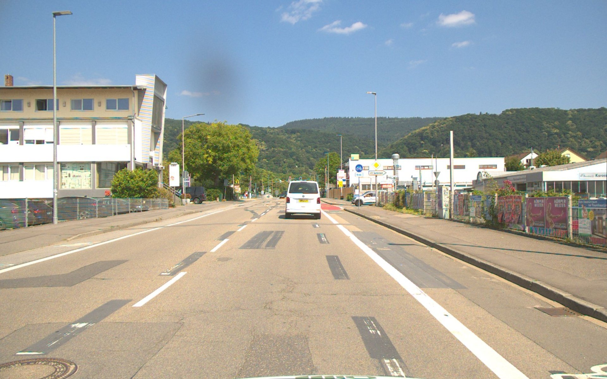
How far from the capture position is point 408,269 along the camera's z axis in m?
10.2

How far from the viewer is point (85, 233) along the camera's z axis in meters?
19.7

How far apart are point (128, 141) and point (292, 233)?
3654cm

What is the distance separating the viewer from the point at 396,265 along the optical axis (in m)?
10.7

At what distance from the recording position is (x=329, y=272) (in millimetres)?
9769

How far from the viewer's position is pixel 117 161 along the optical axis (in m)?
49.4

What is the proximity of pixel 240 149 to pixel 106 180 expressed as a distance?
2698 cm

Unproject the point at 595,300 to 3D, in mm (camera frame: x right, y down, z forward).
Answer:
(3939, 1493, 7001)

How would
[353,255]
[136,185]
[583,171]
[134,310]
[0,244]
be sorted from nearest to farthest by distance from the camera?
[134,310] < [353,255] < [0,244] < [136,185] < [583,171]

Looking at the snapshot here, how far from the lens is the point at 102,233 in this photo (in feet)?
69.2

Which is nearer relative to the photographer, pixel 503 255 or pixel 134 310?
pixel 134 310

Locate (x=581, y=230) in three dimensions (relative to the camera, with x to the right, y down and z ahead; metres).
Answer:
(6.71, 1.04, 12.55)

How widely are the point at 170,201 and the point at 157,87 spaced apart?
43.7ft

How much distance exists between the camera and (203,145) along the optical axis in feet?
260

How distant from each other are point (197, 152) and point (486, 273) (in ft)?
220

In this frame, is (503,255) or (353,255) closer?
(503,255)

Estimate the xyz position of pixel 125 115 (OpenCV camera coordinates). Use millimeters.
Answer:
(-18322, -6787, 51248)

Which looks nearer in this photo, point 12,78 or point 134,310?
point 134,310

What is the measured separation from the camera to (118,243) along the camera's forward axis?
1546cm

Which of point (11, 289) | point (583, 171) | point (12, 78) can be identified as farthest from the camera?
point (12, 78)

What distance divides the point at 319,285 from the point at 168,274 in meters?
2.93

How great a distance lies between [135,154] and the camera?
166 ft

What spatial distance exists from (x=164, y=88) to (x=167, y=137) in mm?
5257
